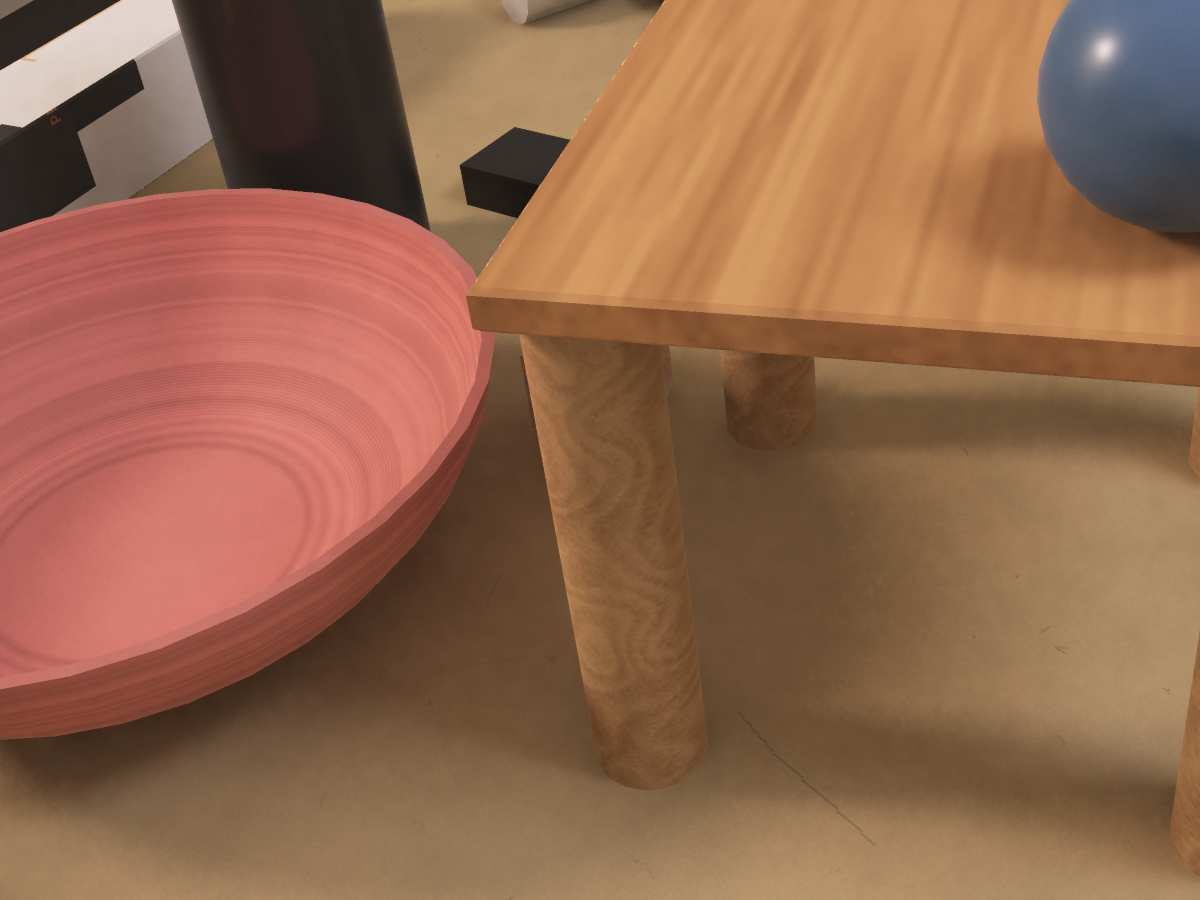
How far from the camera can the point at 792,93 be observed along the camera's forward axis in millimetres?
274

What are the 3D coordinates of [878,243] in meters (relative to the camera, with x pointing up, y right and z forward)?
(0.030, 0.041, 0.232)

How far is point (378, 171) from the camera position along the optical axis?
43.0 cm

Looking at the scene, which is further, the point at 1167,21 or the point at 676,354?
the point at 676,354

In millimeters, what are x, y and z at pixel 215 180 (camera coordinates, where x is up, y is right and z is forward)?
(90, -128, 529)

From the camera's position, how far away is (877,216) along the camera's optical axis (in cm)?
23.8

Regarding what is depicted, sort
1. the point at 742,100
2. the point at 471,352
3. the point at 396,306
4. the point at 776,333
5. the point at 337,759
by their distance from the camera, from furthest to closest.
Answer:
the point at 396,306 → the point at 471,352 → the point at 337,759 → the point at 742,100 → the point at 776,333

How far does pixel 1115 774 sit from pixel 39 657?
0.224 meters

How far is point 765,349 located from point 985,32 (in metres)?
0.095

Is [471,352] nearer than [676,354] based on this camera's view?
Yes

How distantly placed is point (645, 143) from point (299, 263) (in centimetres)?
16.8

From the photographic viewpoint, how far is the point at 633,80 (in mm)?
286

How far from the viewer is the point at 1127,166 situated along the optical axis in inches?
8.14

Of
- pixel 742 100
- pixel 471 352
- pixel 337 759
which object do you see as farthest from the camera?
pixel 471 352

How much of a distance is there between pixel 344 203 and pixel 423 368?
0.051 m

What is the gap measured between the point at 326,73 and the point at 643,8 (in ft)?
0.730

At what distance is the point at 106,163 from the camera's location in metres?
0.513

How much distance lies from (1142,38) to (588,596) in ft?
0.418

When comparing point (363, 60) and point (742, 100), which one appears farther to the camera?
point (363, 60)

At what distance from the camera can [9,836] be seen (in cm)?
31.2

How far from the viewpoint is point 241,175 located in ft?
1.400

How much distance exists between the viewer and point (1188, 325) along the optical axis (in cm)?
20.7

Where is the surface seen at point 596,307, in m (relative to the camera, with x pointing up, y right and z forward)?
(0.021, -0.001, 0.231)
